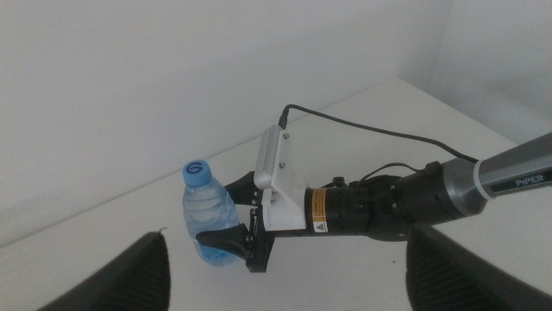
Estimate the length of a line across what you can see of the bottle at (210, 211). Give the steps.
Physical span ~ 6.1 cm
Edges: (184, 219), (233, 205)
Apparent span = sqrt((233 - 184)**2 + (219 - 205)**2) = 51 px
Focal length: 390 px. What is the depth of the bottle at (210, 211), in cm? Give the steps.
Distance = focal length * physical span / apparent span = 390 * 6.1 / 51 = 46.6 cm
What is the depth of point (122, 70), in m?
0.526
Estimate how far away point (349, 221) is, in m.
0.409
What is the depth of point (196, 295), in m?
0.510
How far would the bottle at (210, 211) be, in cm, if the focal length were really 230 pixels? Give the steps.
Distance = focal length * physical span / apparent span = 230 * 6.1 / 51 = 27.5 cm
